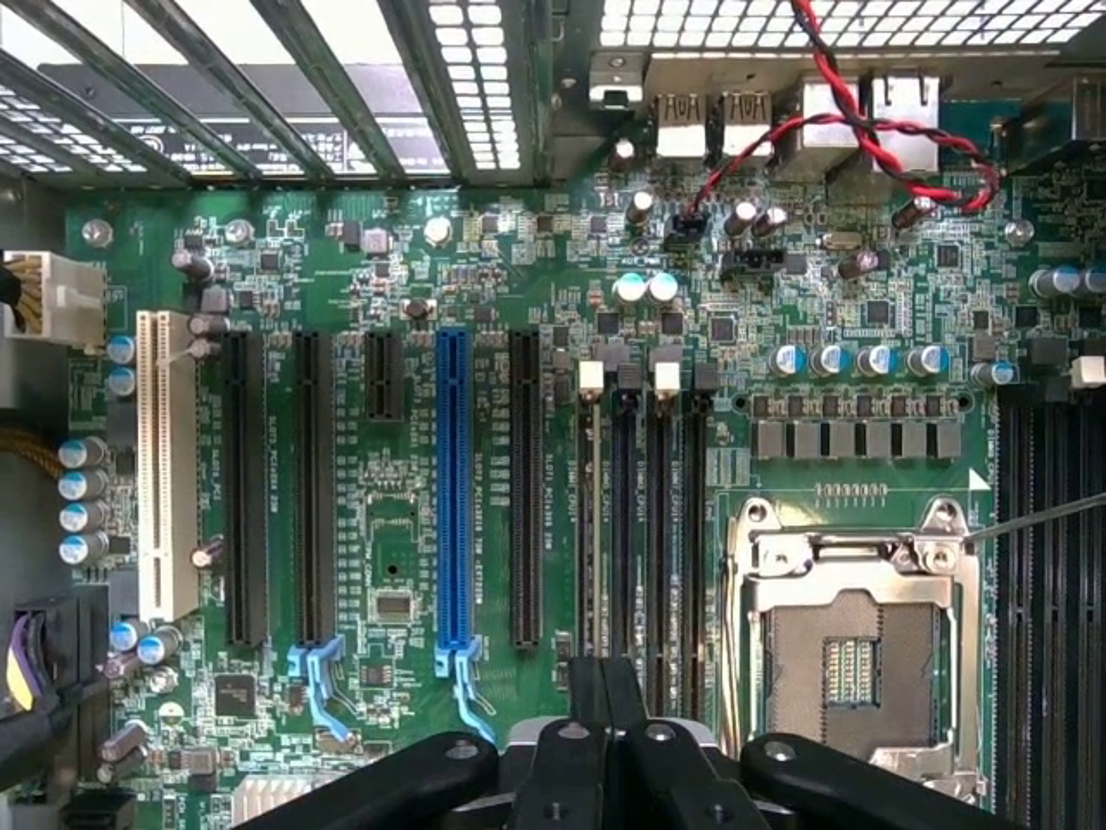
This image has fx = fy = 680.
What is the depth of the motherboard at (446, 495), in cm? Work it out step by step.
Real size ≈ 26.5 cm
Edge pixels: (103, 504), (1001, 481)
Size in pixels = √((1001 − 103)² + (504 − 481)²) = 898 px
Depth = focal length × real size ÷ size in pixels = 680 × 26.5 ÷ 898 = 20.1 cm
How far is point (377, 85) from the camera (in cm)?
19.9
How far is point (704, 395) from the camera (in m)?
0.185
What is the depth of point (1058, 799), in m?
0.198
